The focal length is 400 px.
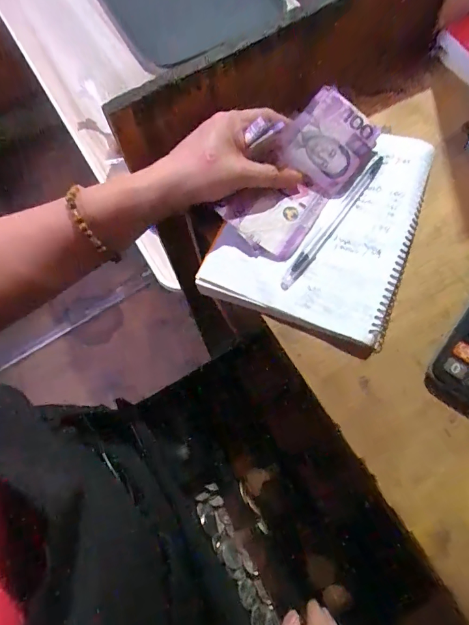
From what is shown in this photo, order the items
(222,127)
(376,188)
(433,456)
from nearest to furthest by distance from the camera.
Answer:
1. (433,456)
2. (222,127)
3. (376,188)

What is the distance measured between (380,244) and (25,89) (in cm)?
72.9

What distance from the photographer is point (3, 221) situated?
0.30 metres

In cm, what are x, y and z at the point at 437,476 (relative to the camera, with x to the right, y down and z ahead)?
(13.5, 10.9, 26.3)

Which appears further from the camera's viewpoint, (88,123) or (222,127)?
(88,123)

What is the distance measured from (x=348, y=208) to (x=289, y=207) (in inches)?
2.03

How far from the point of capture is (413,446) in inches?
10.57

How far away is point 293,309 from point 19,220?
0.22 meters

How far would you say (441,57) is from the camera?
40.5 centimetres

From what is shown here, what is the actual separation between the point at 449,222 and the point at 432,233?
20mm

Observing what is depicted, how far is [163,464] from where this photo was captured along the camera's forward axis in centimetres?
40.7

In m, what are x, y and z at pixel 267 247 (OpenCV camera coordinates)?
(0.027, -0.054, 0.331)

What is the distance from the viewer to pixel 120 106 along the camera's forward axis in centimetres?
31.6

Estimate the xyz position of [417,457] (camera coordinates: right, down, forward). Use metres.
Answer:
(0.123, 0.098, 0.267)

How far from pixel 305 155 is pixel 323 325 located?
0.14 metres

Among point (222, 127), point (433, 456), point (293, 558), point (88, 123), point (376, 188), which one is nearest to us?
point (433, 456)

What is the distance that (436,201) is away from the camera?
1.147 ft

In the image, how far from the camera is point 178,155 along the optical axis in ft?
1.02

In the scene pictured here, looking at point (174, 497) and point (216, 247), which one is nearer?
point (216, 247)

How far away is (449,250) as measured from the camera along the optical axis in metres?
0.33

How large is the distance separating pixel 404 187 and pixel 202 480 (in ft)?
1.12

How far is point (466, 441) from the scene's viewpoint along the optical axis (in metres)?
0.27
